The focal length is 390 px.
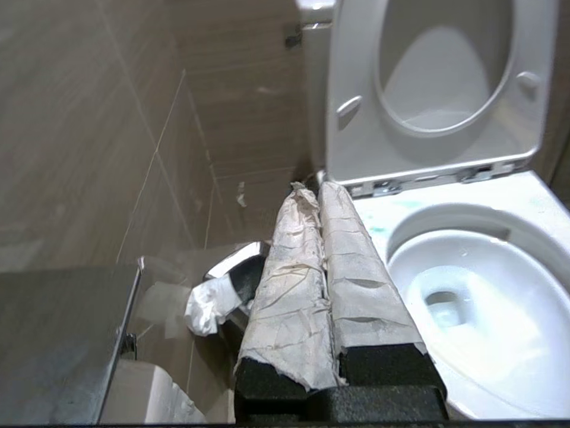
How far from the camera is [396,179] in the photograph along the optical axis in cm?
72.1

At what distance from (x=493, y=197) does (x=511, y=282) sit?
157 millimetres

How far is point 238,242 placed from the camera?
1.322 metres

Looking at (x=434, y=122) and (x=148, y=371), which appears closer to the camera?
(x=148, y=371)

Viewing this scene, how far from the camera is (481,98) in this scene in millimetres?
709

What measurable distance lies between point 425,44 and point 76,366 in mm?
665

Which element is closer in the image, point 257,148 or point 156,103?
point 156,103

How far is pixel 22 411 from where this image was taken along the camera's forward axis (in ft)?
0.661

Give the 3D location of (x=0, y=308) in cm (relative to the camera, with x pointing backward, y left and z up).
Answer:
(-25.2, 19.2, -6.4)

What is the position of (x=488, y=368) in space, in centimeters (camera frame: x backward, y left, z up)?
(-61.2, -32.7, -24.9)

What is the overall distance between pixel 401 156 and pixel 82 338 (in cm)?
60.2

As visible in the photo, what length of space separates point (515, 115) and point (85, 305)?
0.722 m

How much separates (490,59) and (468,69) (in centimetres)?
3.6

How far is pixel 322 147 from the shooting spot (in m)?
0.760

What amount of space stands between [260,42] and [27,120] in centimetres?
66.8

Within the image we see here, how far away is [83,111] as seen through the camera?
1.389 ft

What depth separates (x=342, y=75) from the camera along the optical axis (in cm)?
61.7

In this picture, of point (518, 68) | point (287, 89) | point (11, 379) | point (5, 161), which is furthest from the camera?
point (287, 89)

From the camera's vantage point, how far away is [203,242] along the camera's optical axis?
913 millimetres

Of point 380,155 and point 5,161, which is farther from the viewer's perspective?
point 380,155

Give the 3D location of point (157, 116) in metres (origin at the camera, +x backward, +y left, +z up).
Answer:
(-0.684, 0.229, 0.175)

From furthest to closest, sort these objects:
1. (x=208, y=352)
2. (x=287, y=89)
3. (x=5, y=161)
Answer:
(x=287, y=89)
(x=208, y=352)
(x=5, y=161)

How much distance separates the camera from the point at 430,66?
26.24 inches
